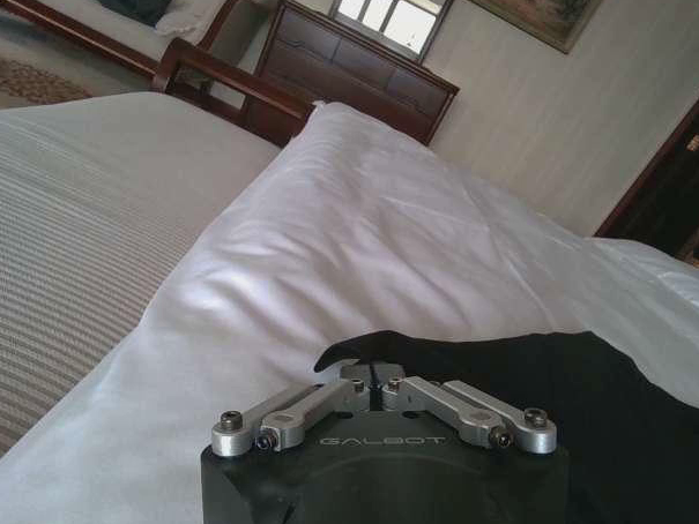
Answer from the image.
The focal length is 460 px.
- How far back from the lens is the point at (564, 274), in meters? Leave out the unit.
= 0.74
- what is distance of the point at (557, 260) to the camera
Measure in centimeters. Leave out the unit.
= 80
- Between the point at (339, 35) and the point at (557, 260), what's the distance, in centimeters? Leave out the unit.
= 229
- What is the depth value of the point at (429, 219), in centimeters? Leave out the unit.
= 65
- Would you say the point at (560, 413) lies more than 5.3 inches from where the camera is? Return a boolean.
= true
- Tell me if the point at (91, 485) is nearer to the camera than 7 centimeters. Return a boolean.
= false
